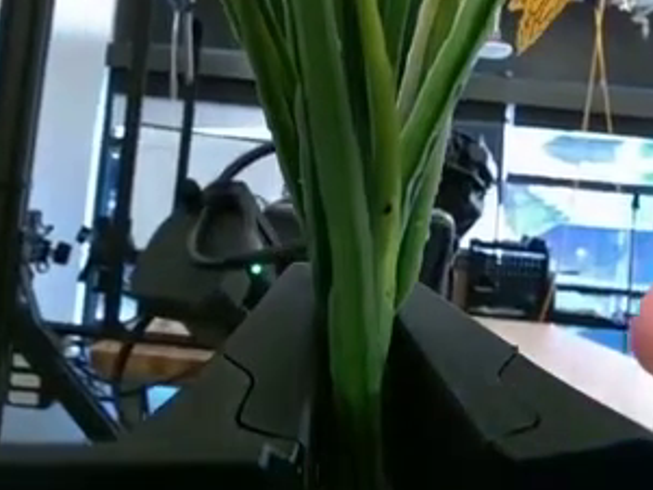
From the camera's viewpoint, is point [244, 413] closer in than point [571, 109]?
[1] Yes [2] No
1
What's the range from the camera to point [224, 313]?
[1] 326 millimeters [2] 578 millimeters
1
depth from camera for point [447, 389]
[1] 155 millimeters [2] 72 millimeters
2
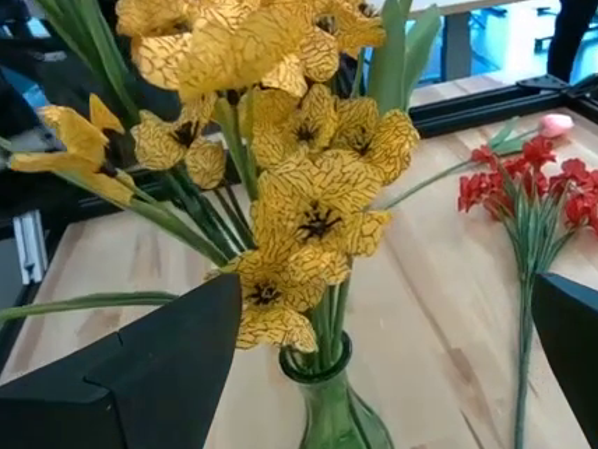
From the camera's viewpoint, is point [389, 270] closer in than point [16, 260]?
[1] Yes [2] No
1
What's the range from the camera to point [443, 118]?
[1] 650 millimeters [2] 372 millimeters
1
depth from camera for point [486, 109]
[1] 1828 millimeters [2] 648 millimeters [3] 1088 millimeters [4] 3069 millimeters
2
